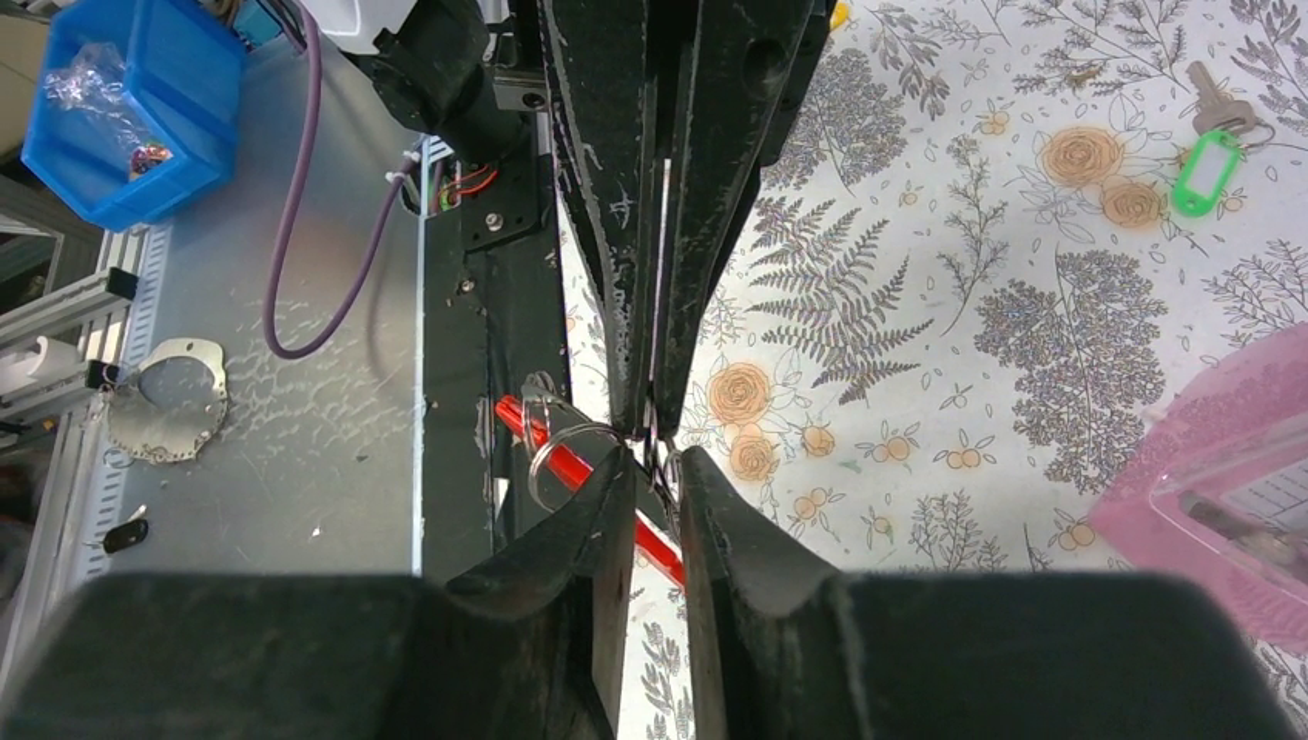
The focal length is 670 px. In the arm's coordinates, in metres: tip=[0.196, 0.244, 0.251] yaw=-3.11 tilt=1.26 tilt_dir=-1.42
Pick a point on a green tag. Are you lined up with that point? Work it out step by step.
Green tag: pixel (1214, 154)
Spot straight below the gripper: (656, 459)
Offset right in the image ≈ 0.222 m
Offset up in the image ≈ 0.197 m
Image right, in the arm's axes = (cos(yaw), sin(yaw)) = (cos(-3.11), sin(-3.11)) = (-1.000, -0.032)
Image up, in the arm's axes = (-sin(yaw), cos(yaw)) = (0.032, -1.000)
Move = offset right × image right + offset up × image up = 0.222 × (-1.000, -0.032) + 0.197 × (0.032, -1.000) = (-0.216, -0.204) m
Goal = tip + move = (0.196, 0.244) + (-0.216, -0.204) = (-0.020, 0.040) m
Distance to move = √((-0.216)² + (-0.204)²) = 0.297 m
Lined up (within 0.02 m)? 0.297 ≥ 0.02, so no
